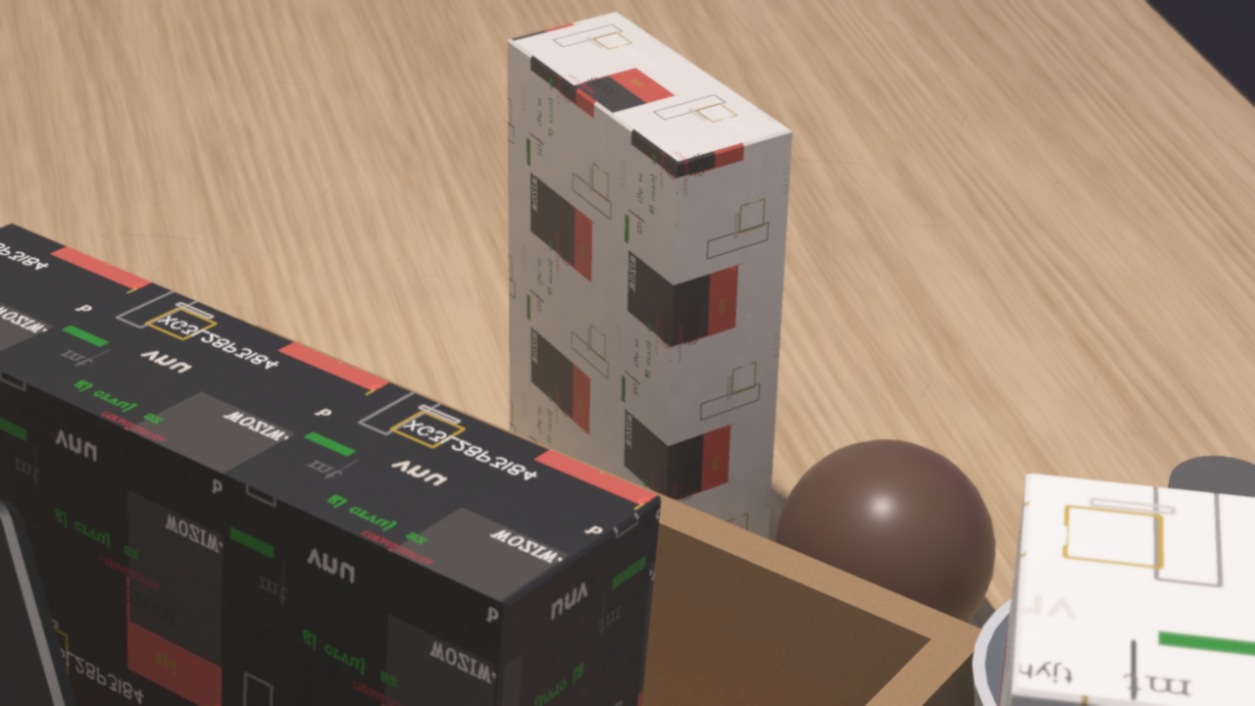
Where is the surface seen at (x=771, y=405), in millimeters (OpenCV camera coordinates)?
(44, 16, 799)

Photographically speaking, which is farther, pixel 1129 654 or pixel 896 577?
pixel 896 577

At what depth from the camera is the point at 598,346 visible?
803 mm

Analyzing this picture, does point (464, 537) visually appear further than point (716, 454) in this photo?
No

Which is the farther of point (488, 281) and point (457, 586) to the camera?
point (488, 281)

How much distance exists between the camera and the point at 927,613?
70.4 centimetres

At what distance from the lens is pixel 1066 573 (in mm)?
396

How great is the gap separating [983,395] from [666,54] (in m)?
0.211

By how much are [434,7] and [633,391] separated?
451 millimetres

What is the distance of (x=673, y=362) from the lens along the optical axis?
2.518 ft

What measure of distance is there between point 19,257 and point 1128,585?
0.350 metres

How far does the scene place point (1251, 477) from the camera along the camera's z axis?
0.714 m

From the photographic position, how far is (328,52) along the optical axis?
3.800 ft

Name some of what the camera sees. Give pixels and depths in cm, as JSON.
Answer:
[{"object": "box", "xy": [645, 266], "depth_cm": 76.4}]

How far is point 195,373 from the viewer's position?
0.608 metres

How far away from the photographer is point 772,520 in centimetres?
86.7

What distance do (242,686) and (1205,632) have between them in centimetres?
26.9

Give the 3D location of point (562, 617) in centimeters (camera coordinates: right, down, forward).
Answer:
(-1.4, 5.6, 55.3)
